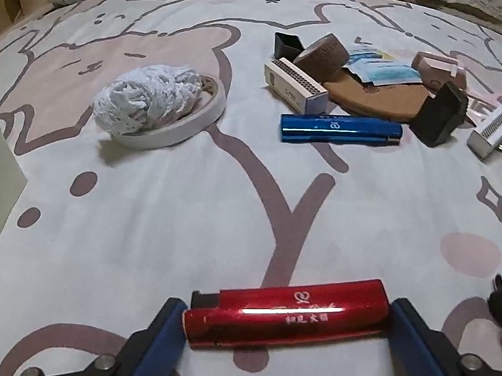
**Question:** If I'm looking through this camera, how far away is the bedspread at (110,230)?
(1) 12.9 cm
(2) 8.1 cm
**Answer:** 1

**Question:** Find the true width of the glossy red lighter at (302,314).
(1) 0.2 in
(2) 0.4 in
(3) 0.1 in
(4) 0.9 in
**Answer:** 4

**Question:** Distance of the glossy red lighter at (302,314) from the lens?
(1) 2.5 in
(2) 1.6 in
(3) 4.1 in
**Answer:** 3

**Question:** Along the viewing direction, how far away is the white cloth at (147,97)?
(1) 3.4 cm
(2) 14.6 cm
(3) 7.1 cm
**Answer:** 2

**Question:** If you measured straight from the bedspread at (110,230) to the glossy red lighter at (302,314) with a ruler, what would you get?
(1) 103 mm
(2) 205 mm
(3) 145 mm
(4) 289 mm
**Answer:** 1

